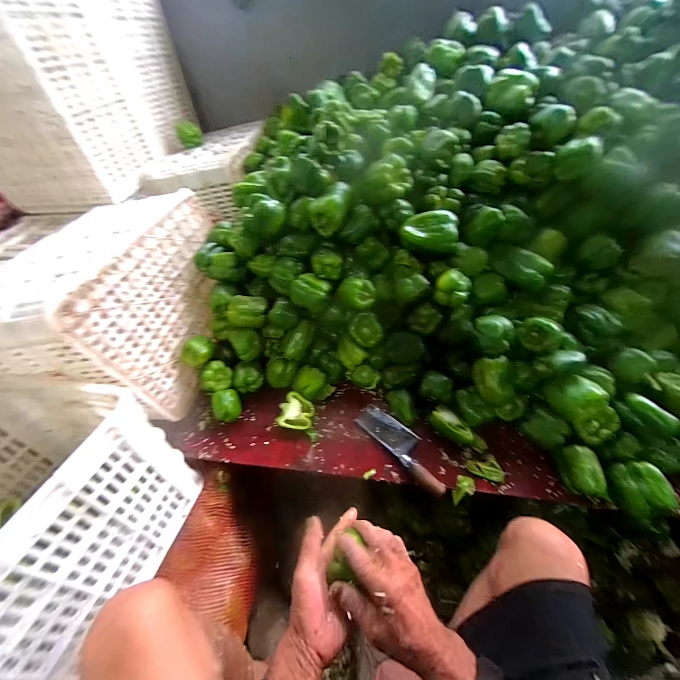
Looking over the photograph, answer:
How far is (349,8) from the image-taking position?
0.98 meters

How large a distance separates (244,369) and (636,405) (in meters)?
0.78

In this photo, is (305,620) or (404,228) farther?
(404,228)

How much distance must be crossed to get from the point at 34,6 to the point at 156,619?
112.8 centimetres

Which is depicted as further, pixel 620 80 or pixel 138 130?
pixel 138 130

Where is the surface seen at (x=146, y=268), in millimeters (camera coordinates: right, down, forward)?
(-397, -146, 590)

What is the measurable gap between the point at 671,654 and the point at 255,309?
0.99m

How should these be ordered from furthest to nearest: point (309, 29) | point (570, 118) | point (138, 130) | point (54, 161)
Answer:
1. point (309, 29)
2. point (138, 130)
3. point (54, 161)
4. point (570, 118)

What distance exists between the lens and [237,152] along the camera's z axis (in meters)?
0.87

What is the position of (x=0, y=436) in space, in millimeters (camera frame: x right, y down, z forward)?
(-649, 184, 549)

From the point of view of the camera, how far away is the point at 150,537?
19.53 inches

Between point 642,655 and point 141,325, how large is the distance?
3.599ft

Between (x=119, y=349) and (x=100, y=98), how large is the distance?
726 mm

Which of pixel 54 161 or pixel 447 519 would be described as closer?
pixel 447 519

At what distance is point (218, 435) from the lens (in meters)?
0.62

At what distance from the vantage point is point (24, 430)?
0.58 metres

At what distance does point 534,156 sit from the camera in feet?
2.00

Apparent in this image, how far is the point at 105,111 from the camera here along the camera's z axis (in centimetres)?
76.7

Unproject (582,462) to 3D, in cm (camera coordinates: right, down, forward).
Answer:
(44.2, 22.3, 52.3)

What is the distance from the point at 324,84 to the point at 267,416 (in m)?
0.89

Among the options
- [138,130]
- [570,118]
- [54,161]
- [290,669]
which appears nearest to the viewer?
[290,669]

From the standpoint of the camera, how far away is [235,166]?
0.85 meters

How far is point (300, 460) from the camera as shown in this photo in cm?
58.5
